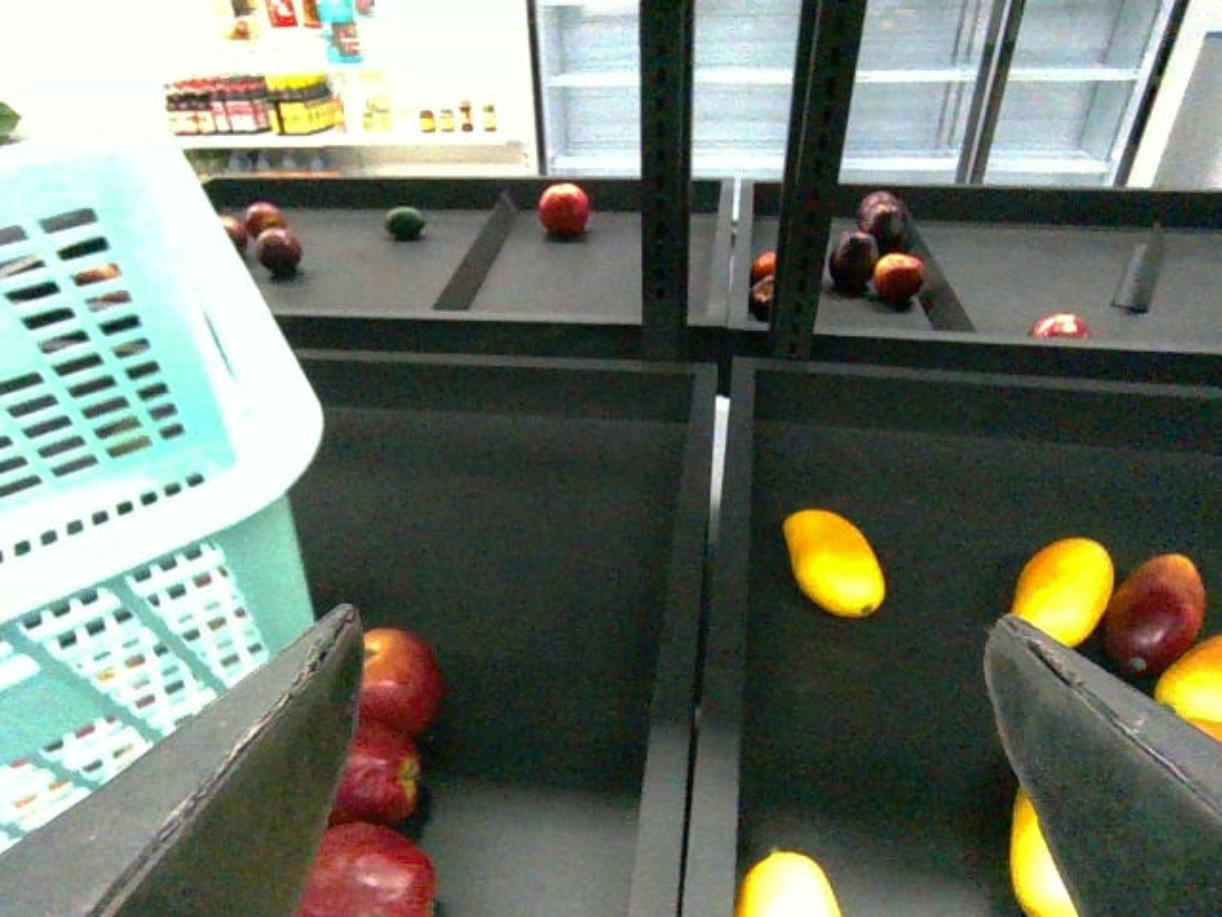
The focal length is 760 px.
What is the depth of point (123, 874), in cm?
5.9
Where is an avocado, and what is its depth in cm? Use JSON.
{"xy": [405, 224], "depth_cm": 141.9}
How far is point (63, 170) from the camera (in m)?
0.35
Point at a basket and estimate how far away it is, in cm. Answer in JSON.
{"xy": [115, 440], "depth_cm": 42.1}
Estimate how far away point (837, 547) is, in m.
0.65
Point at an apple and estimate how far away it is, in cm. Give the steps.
Location: (564, 209)
Endpoints: (564, 184), (564, 239)
Size in pixels = 239 - 184 = 55 px
Real size ≈ 10.1 cm
Depth = focal length · real size / size in pixels = 760 · 10.1 / 55 = 139.6 cm
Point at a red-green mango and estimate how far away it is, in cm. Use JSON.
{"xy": [1156, 612], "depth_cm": 56.2}
